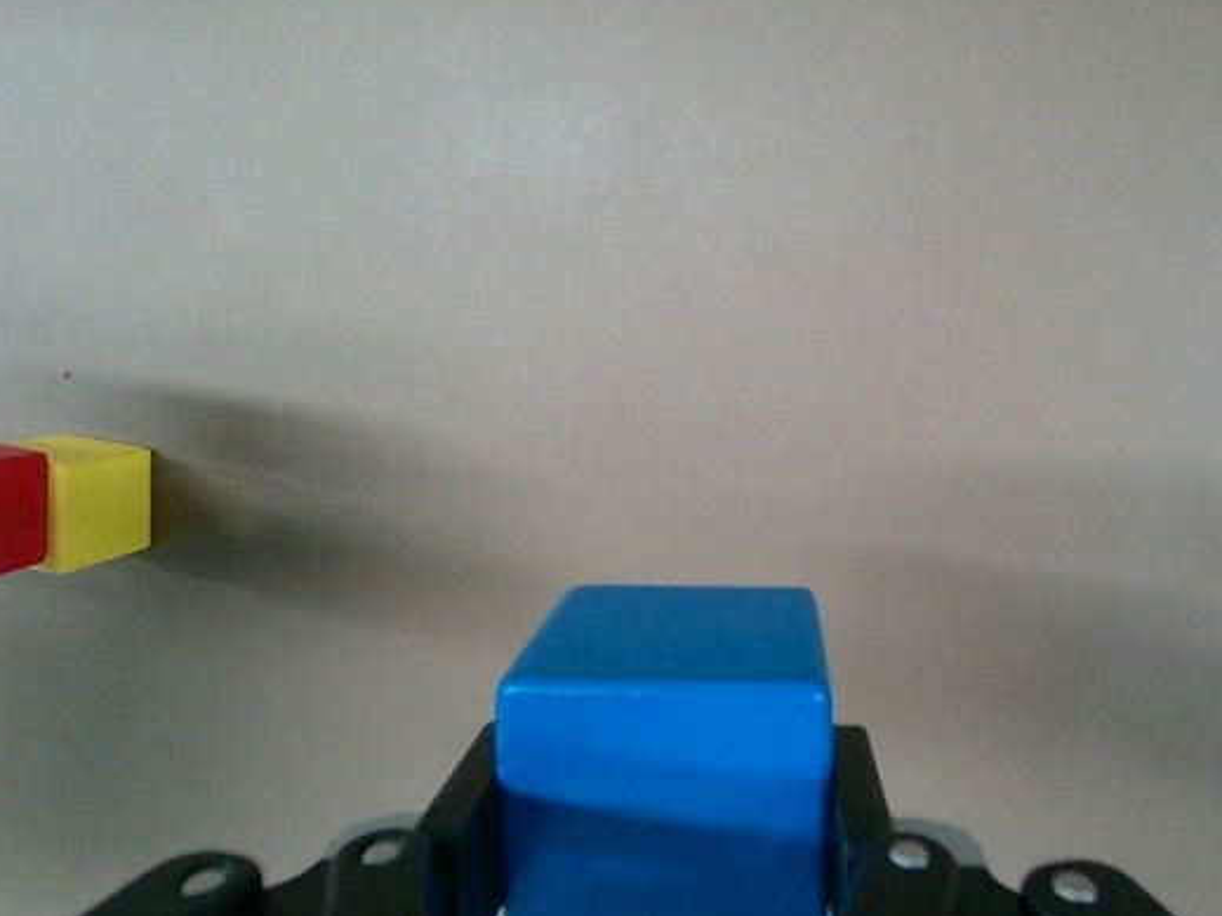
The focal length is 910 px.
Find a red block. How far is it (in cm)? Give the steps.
Location: (15, 474)
Opposite edges: (15, 448), (15, 568)
Span in the image = 568 - 448 = 120 px
Real span ≈ 5.1 cm
Depth = focal length × real span / span in the image = 910 × 5.1 / 120 = 38.7 cm
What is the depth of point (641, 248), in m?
0.38
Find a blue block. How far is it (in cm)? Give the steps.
Location: (665, 717)
Opposite edges: (502, 787), (827, 787)
Span in the image = 827 - 502 = 325 px
Real span ≈ 4.9 cm
Depth = focal length × real span / span in the image = 910 × 4.9 / 325 = 13.7 cm
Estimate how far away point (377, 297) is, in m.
0.40
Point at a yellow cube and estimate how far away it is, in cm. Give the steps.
Location: (100, 476)
Opposite edges: (81, 437), (103, 560)
Span in the image = √((103 - 81)² + (560 - 437)²) = 125 px
Real span ≈ 5.8 cm
Depth = focal length × real span / span in the image = 910 × 5.8 / 125 = 42.2 cm
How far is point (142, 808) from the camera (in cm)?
46.1
